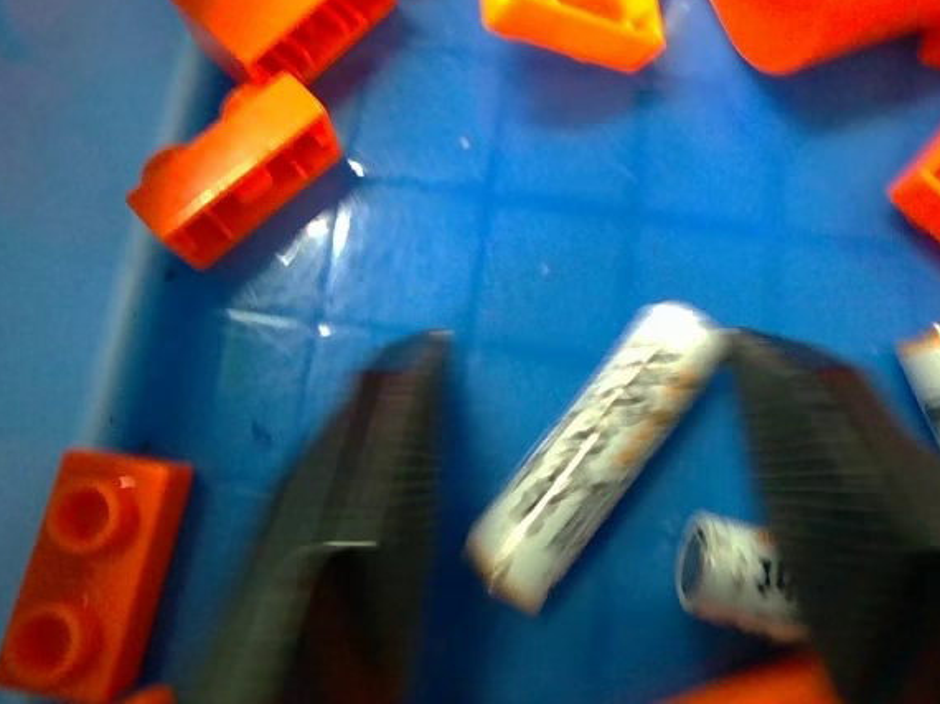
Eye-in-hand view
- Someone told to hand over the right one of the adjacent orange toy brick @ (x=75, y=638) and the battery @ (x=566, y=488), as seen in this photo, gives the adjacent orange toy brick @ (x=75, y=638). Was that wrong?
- yes
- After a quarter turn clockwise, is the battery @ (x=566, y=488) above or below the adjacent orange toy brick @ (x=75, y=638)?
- below
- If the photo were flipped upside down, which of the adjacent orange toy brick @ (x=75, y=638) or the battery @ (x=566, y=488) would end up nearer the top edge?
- the adjacent orange toy brick
